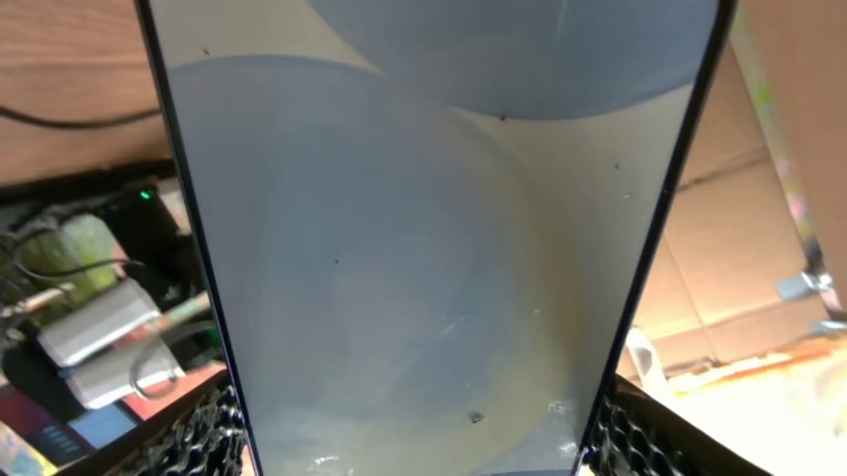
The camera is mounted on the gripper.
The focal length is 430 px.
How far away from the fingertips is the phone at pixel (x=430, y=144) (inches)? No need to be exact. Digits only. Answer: 2
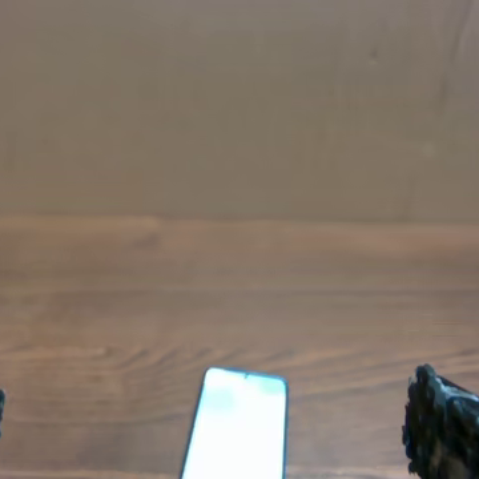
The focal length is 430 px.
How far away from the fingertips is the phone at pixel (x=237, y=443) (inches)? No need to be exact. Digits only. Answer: 11
